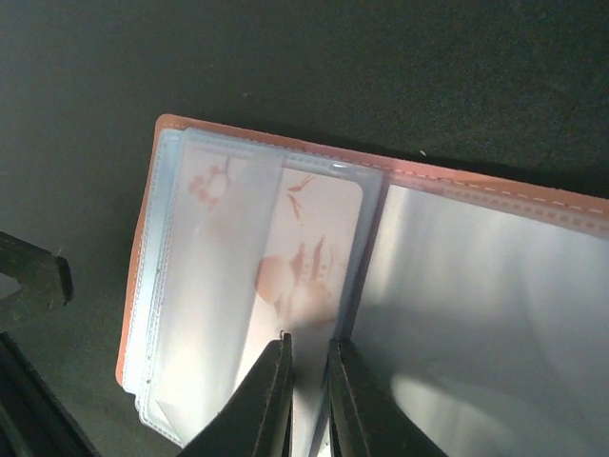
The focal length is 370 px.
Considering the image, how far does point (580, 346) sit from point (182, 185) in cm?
10.1

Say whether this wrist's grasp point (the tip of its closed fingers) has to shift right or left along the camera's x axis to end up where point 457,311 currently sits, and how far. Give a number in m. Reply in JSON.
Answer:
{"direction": "right", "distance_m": 0.031}

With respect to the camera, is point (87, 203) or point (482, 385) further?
point (87, 203)

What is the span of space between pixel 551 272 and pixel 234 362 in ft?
0.255

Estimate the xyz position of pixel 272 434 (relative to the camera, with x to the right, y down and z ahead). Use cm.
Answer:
(-0.5, 3.6, 6.4)

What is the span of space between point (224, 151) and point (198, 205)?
1.7cm

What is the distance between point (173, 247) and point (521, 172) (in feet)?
0.302

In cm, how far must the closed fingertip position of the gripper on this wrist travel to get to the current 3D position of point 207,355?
3.0

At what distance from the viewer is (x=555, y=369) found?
7.2 centimetres

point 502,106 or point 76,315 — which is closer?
point 502,106

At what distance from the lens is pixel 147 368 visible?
11.8 cm

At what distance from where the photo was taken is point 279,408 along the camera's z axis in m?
0.071

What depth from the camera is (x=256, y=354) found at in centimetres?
9.7

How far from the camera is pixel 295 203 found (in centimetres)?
8.9

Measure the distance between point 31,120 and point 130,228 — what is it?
0.332 feet

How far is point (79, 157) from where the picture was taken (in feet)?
0.551

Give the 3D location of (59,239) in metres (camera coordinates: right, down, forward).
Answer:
(-0.116, 0.005, 0.177)

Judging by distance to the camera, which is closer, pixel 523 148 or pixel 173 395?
pixel 523 148

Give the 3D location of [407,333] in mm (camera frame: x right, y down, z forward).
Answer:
(24, 23, 83)

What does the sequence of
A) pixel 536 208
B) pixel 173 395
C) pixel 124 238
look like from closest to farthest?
pixel 536 208
pixel 173 395
pixel 124 238

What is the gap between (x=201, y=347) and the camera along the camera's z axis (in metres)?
0.105

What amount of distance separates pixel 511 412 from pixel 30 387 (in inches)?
8.85

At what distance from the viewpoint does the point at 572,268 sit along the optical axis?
0.232ft

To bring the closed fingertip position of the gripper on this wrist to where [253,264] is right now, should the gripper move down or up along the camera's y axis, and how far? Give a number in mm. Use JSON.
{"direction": "up", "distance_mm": 24}

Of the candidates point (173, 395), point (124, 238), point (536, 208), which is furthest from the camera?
point (124, 238)

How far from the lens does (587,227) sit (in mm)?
70

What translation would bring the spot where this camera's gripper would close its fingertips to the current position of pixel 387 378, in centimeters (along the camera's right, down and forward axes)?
(1.7, 0.1, -1.0)
